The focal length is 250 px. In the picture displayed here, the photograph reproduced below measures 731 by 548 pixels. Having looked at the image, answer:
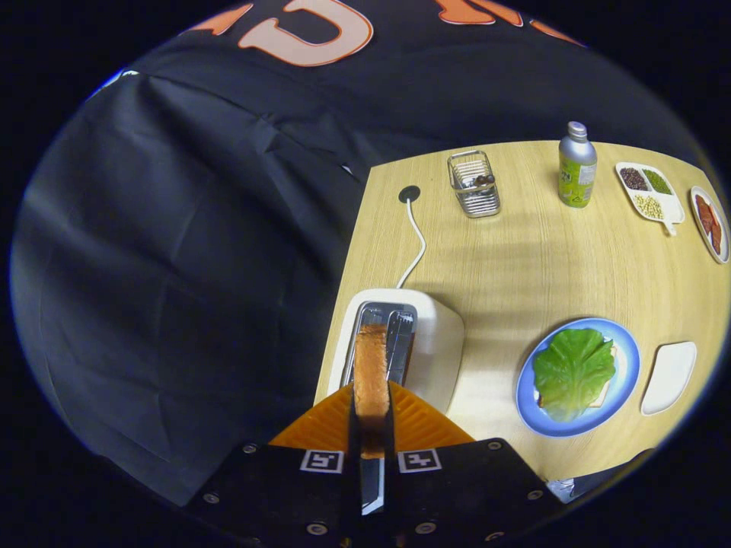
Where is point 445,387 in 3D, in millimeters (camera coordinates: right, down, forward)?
(106, 172, 290)

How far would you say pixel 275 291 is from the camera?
0.774 m

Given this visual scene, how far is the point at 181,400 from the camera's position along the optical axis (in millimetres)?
459

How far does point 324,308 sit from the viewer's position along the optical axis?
0.909m

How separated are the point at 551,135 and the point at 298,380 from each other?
1.149m

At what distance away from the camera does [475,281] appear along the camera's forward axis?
0.407 metres

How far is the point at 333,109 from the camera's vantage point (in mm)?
656

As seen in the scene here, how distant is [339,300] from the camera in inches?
22.96

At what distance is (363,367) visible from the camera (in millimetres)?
111

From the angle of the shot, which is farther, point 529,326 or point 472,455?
point 529,326

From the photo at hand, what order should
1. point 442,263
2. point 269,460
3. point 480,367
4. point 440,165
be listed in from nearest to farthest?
point 269,460, point 480,367, point 442,263, point 440,165

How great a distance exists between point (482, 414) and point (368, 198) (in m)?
0.632

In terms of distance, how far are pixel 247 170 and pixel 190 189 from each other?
0.216 meters

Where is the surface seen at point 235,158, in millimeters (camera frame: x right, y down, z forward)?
(-431, -443, 666)

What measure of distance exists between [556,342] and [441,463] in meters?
0.322

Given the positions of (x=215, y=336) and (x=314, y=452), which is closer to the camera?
(x=314, y=452)

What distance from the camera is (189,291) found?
571 millimetres
